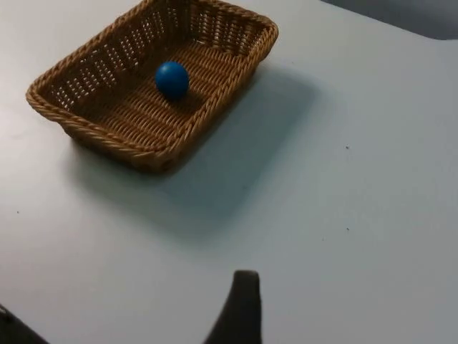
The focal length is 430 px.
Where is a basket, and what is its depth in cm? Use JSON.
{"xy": [94, 132], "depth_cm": 45.3}
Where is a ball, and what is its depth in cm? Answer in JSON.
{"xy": [172, 79], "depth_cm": 54.4}
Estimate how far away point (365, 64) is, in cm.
65.4
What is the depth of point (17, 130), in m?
0.539
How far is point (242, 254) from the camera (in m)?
0.440
